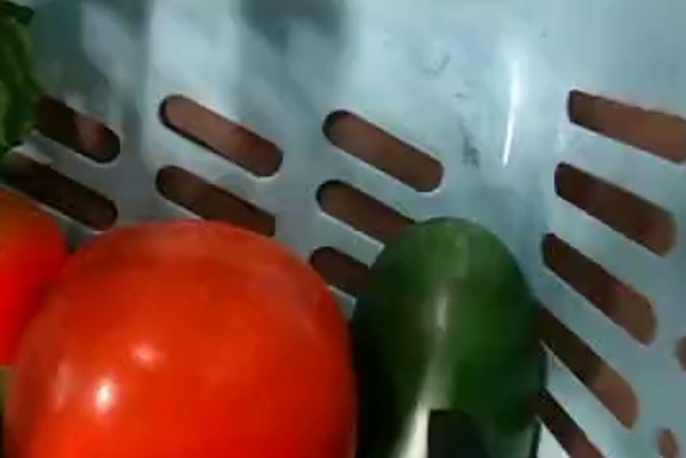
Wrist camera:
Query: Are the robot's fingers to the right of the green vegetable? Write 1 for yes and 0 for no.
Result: 0
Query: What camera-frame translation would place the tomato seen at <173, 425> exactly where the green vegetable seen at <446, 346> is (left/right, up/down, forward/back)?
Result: Right: 5.5 centimeters, up: 0.4 centimeters, forward: 3.6 centimeters.
